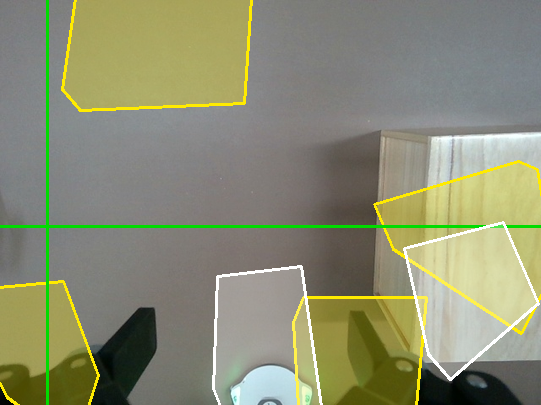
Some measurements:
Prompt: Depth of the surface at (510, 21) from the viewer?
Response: 57.0cm

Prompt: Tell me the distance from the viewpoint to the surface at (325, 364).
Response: 74.8cm

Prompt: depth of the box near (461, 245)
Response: 44.9cm

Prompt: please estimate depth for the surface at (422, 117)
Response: 61.2cm

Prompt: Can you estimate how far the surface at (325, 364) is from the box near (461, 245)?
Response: 45.4cm

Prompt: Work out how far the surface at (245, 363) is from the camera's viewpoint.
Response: 74.9cm

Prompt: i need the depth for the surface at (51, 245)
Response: 68.1cm

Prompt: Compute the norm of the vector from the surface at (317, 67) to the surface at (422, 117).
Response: 21.8cm

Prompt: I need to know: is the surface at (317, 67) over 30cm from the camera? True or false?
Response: true

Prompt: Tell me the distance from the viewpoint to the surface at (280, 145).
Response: 62.7cm

